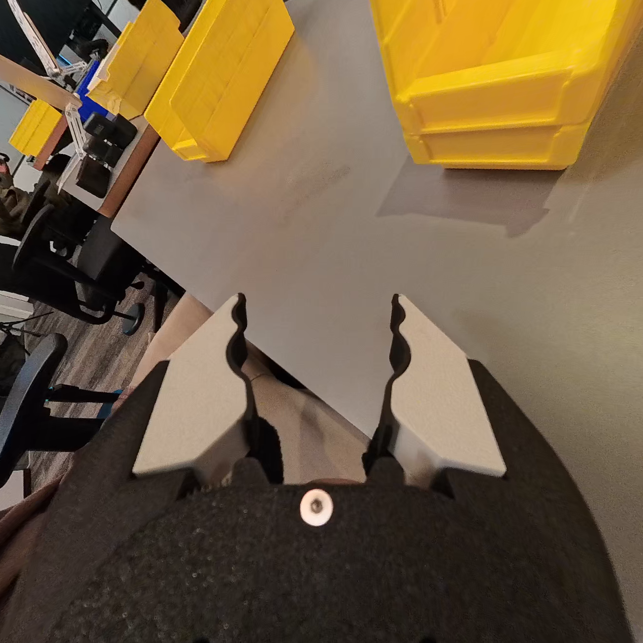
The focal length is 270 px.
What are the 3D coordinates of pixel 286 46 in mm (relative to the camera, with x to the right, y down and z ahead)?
(-61, -477, 468)

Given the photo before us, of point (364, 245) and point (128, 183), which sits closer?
point (364, 245)

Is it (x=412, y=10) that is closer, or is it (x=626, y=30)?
(x=626, y=30)

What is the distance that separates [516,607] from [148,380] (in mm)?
94

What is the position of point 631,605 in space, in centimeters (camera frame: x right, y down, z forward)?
(12.5, 11.4, 10.8)

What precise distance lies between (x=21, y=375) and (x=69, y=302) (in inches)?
33.50

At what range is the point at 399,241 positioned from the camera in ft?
0.728

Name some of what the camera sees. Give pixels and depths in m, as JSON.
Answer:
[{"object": "yellow bins", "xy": [487, 90], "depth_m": 0.138}, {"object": "table", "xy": [313, 226], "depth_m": 0.285}]

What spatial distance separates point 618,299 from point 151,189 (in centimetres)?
78.1

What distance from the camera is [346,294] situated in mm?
234

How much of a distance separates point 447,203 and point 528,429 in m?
0.191

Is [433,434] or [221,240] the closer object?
[433,434]

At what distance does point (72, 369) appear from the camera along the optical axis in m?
2.302

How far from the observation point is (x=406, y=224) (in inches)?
8.81

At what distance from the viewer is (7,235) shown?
5.623ft

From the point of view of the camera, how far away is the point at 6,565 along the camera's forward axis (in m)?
0.248

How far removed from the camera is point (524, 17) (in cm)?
20.6

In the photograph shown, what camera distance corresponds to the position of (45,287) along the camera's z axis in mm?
1025
